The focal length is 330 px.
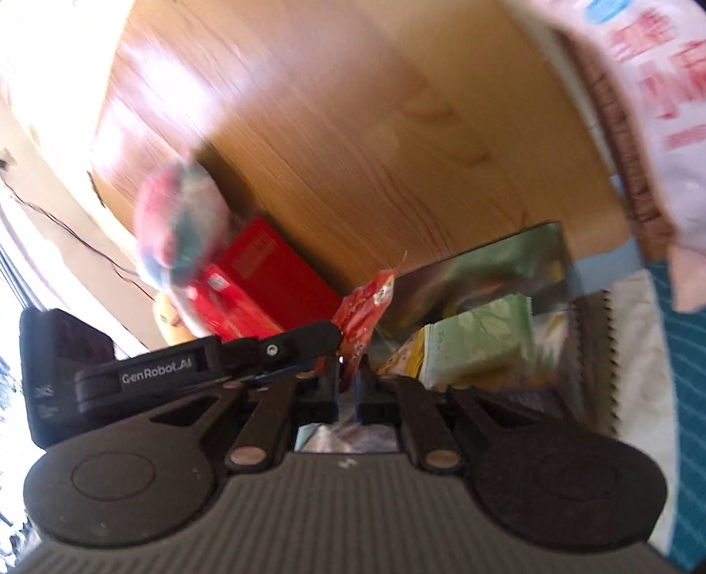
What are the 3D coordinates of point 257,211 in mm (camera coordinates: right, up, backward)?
(-115, 96, -413)

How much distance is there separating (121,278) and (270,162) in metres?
0.659

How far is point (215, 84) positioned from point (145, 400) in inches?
12.79

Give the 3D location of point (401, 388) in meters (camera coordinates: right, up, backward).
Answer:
(0.016, -0.029, -0.090)

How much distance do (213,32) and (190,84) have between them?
0.081m

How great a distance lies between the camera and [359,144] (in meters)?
0.284

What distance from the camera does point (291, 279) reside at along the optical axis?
0.408 metres

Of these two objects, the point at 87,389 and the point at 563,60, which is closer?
the point at 87,389

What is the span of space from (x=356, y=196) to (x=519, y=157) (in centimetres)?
17.0

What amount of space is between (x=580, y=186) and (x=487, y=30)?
6.12 inches

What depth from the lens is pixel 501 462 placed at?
51 mm

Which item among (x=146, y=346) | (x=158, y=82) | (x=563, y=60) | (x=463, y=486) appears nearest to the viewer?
(x=463, y=486)

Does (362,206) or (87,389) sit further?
(362,206)

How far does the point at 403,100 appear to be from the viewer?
23.4cm

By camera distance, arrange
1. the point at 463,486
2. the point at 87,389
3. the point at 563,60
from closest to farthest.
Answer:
the point at 463,486 → the point at 87,389 → the point at 563,60

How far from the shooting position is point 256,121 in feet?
1.014

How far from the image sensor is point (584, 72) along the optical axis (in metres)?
0.156

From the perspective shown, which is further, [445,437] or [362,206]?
[362,206]

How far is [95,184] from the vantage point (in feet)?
1.876

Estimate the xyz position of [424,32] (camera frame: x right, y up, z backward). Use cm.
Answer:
(5.7, 18.2, -18.1)

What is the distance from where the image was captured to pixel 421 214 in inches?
12.77

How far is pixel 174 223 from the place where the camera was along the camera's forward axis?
320 millimetres

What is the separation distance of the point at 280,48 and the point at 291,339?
251 mm
